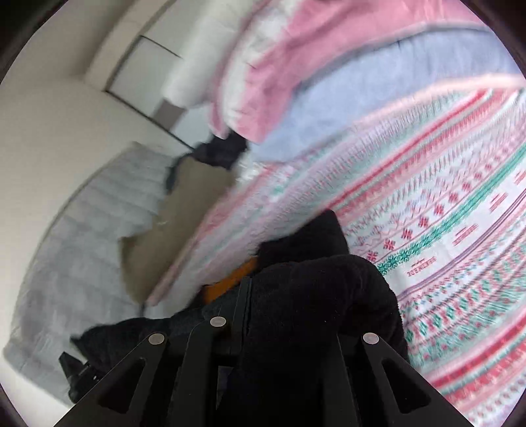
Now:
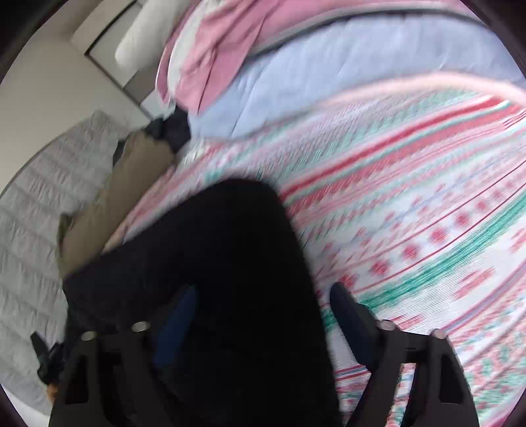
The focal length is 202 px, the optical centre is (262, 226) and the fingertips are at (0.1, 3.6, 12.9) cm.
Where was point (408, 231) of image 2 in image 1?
[421, 210]
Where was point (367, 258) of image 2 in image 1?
[398, 230]
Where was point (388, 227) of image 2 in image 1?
[408, 210]
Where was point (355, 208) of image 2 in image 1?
[387, 202]
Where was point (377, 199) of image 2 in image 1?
[401, 195]
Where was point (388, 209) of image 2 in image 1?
[408, 200]
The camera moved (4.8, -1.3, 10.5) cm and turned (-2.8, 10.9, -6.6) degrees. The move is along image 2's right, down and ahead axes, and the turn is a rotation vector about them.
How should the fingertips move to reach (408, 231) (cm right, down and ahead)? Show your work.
Same point in image 1: (421, 210)
Lens distortion: too large to triangulate
Depth ≈ 14.4 cm
Right of the camera ≈ 12.9 cm
Down from the camera ≈ 0.4 cm
From the fingertips = (right, down, depth) - fingertips = (12.9, 0.4, 14.4) - (0.1, 3.6, 12.9) = (12.8, -3.2, 1.5) cm
Between the fingers? no
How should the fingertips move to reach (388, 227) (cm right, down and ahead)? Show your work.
Same point in image 1: (408, 210)
Lens distortion: too large to triangulate
Depth ≈ 15.7 cm
Right of the camera ≈ 11.4 cm
Down from the camera ≈ 0.0 cm
From the fingertips = (right, down, depth) - fingertips = (11.4, 0.0, 15.7) - (0.1, 3.6, 12.9) = (11.3, -3.6, 2.8) cm
Between the fingers? no
